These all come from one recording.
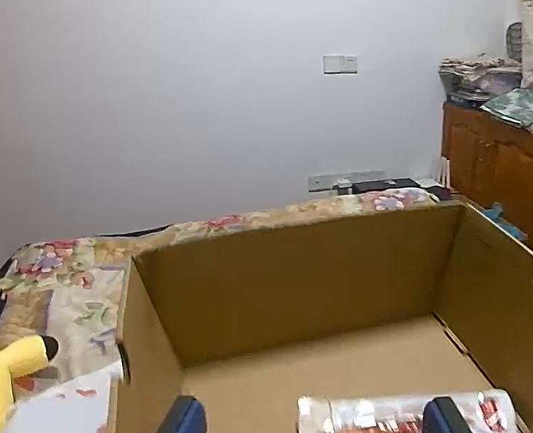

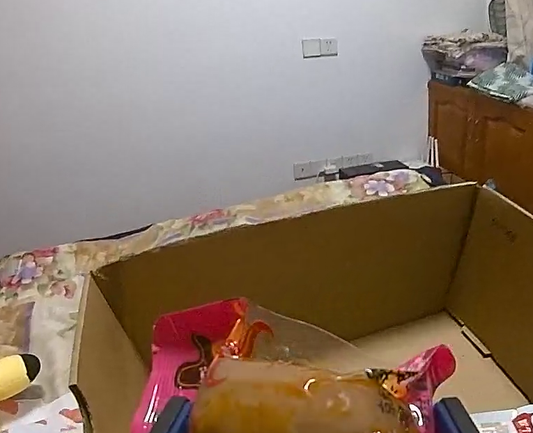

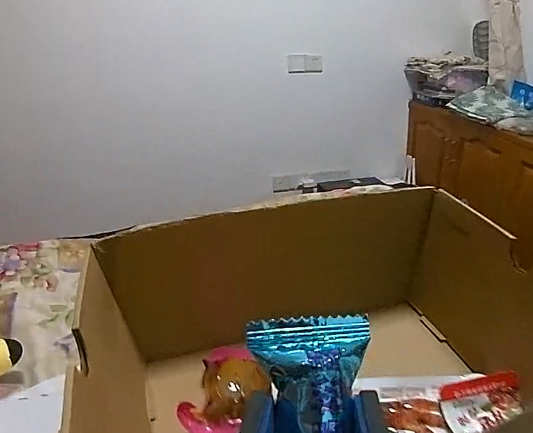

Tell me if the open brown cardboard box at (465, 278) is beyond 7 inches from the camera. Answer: yes
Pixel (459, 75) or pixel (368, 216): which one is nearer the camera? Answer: From the camera's viewpoint, the closer of pixel (459, 75) and pixel (368, 216) is pixel (368, 216).
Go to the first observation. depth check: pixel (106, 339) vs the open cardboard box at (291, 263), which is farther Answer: In terms of distance to the camera, between pixel (106, 339) and the open cardboard box at (291, 263) the larger belongs to pixel (106, 339).
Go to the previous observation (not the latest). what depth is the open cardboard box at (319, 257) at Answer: The depth of the open cardboard box at (319, 257) is 12.2 inches.
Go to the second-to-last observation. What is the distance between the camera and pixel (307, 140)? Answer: The camera sees pixel (307, 140) at a depth of 81.3 inches.
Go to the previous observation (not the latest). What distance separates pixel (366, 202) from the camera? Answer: Relative to the camera, pixel (366, 202) sits at a depth of 11.9 inches.
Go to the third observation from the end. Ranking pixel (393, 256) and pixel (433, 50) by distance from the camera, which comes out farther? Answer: Seen from the camera, of pixel (393, 256) and pixel (433, 50) the further one is pixel (433, 50).
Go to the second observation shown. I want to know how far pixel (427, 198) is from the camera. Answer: From the look of it, pixel (427, 198) is 12.3 inches from the camera.
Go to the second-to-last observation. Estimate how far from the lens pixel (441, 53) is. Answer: The distance from the camera to pixel (441, 53) is 72.7 inches.
